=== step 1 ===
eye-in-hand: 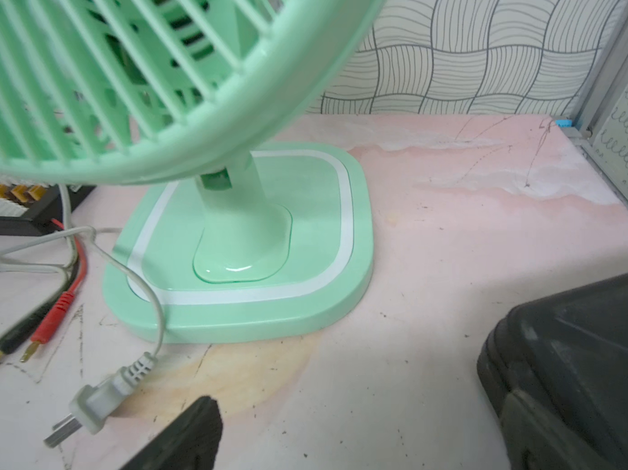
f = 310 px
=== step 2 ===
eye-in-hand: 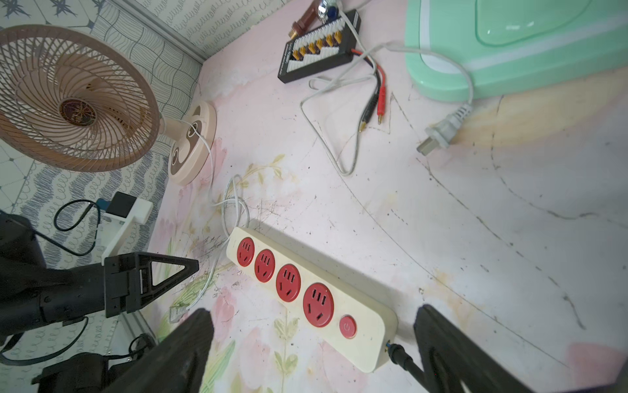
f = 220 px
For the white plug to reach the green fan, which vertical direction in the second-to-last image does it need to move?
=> Up.
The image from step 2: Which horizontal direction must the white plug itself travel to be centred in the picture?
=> Left.
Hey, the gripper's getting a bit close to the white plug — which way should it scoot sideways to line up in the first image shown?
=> Left.
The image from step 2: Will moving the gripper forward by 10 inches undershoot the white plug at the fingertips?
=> No.
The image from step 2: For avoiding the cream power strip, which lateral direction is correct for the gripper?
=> Left.
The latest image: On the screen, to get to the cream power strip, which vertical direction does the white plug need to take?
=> Down.
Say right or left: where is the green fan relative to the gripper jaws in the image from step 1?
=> Left.
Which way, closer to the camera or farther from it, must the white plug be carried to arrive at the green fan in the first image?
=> Closer.
